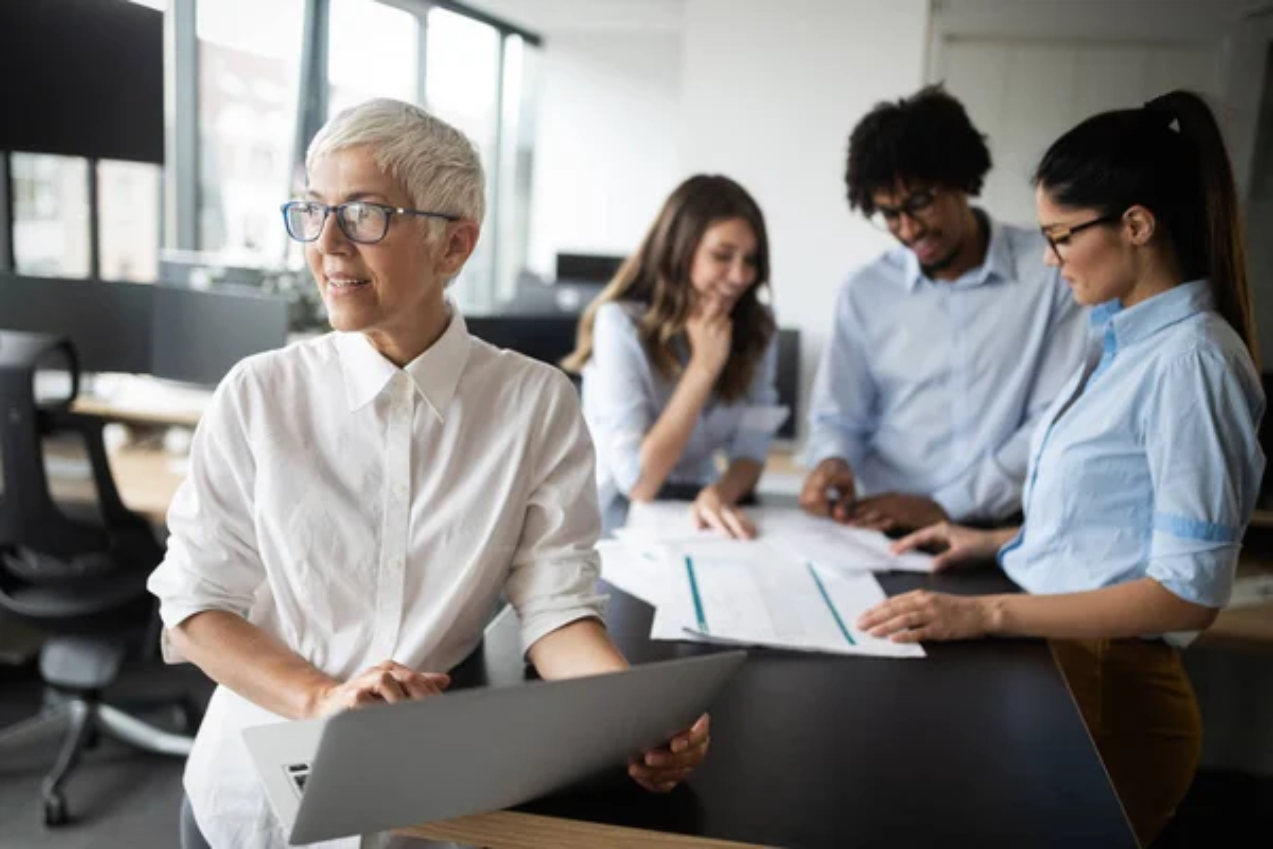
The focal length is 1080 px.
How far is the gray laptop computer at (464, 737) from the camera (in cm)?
85.4
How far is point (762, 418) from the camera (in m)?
2.357
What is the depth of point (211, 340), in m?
3.076
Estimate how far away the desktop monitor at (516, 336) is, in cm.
267.0
